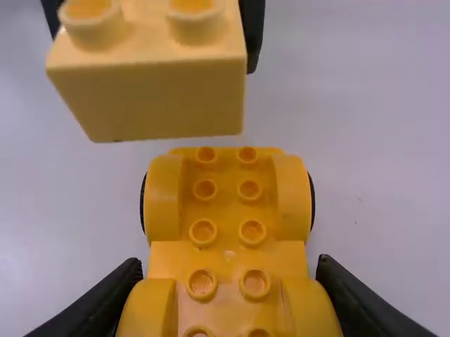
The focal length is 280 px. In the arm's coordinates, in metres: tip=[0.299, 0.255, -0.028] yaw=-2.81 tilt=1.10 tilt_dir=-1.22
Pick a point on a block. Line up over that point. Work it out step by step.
Block: at (143, 69)
Spot straight below the gripper: (227, 272)
Offset right in the picture ~ -0.012 m
Offset up in the picture ~ 0.012 m
Picture right, in the arm's axes = (cos(yaw), sin(yaw)) = (cos(-2.81), sin(-2.81)) = (-0.946, -0.326)
Picture up, in the arm's axes = (-sin(yaw), cos(yaw)) = (0.326, -0.946)
Move = offset right * picture right + offset up * picture up = -0.012 * (-0.946, -0.326) + 0.012 * (0.326, -0.946) = (0.015, -0.007) m
Goal = tip + move = (0.299, 0.255) + (0.015, -0.007) = (0.314, 0.248) m
Distance to move = sqrt(0.015**2 + (-0.007)**2) = 0.017 m
Lined up before the move (within 0.02 m)? 0.017 < 0.02, so yes
